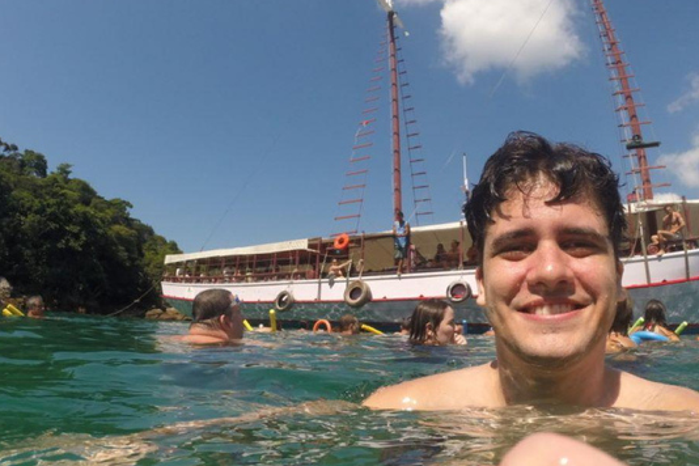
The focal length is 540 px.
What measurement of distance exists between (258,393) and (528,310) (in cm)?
279

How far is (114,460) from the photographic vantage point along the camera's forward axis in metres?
2.08

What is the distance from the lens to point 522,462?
815 millimetres

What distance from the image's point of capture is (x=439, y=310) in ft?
26.3

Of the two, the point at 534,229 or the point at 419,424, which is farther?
the point at 419,424

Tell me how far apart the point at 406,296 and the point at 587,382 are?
19.4 metres

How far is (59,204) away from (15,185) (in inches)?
198

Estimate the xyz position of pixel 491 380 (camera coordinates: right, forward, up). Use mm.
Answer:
(715, 2671, -737)

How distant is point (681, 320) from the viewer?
1782 centimetres

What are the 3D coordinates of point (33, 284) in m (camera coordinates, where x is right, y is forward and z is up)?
(-24.59, 43.27, -4.04)

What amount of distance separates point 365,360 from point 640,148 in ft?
81.4

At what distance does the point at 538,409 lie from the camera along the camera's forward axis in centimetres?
239

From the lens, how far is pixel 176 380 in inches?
189

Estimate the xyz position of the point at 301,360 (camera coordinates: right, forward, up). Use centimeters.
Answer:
(-60, 697, -164)

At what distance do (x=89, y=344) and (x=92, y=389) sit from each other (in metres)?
4.55

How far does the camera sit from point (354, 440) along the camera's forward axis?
2383 mm

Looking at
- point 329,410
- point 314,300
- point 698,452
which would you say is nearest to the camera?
point 698,452

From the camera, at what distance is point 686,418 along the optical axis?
226 cm

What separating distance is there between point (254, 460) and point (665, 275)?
18.9 m

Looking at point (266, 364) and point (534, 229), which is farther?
point (266, 364)

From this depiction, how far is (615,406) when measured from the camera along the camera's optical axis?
2.44 metres

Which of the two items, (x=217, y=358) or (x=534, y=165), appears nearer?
(x=534, y=165)

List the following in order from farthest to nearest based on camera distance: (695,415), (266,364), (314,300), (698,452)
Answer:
(314,300) → (266,364) → (695,415) → (698,452)
